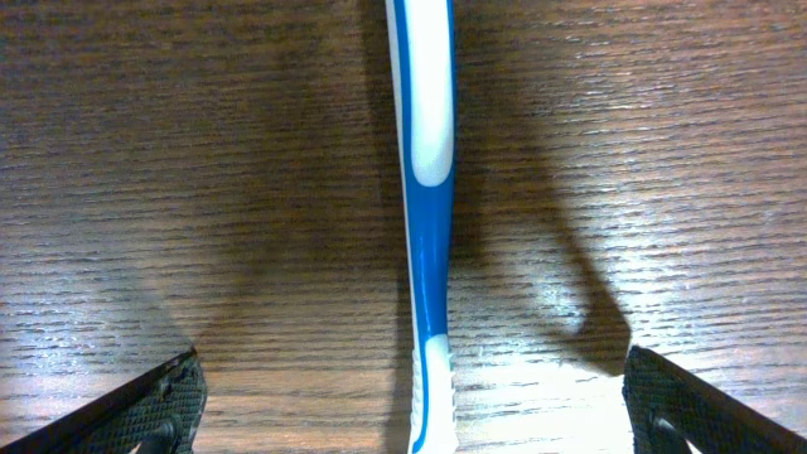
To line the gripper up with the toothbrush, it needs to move 0.3 centimeters right.
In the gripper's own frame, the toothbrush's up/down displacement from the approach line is 7.4 centimeters up.
